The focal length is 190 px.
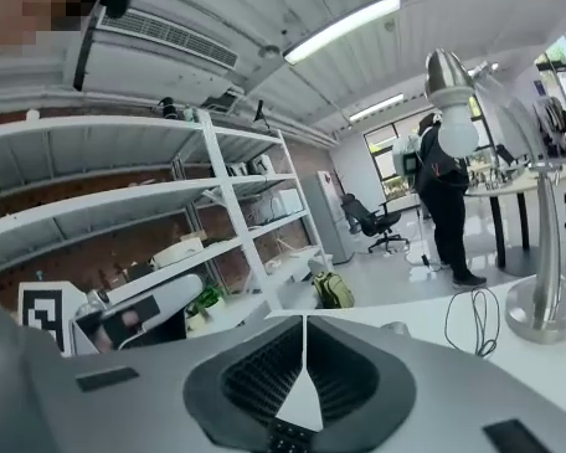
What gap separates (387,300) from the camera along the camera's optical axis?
1.539 meters

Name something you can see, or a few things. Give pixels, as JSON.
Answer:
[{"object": "mouse", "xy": [396, 327]}]

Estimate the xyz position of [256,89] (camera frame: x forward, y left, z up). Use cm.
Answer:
(209.5, 38.0, 174.2)

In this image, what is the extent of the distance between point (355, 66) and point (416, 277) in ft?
10.410

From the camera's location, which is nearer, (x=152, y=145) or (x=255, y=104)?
(x=152, y=145)

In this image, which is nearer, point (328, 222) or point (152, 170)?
point (152, 170)

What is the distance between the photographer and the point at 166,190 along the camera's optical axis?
0.975m

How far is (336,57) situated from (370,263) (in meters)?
3.006

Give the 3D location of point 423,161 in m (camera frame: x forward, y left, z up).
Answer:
(1.200, -1.107, 0.513)

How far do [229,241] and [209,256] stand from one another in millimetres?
171

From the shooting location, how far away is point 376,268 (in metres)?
2.241

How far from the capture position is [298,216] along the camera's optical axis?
74.68 inches

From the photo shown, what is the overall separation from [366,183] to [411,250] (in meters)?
2.972

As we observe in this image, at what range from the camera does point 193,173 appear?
179.7cm

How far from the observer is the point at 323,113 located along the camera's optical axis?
3.478 meters

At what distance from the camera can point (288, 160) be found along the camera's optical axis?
2038mm

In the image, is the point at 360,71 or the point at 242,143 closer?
the point at 242,143

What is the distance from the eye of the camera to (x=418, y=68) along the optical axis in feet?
7.506
